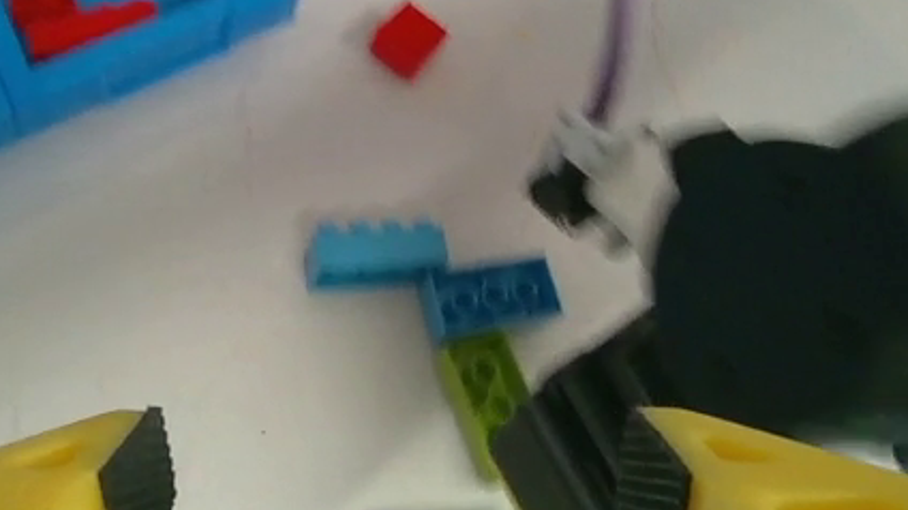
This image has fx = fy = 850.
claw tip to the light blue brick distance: 298 mm
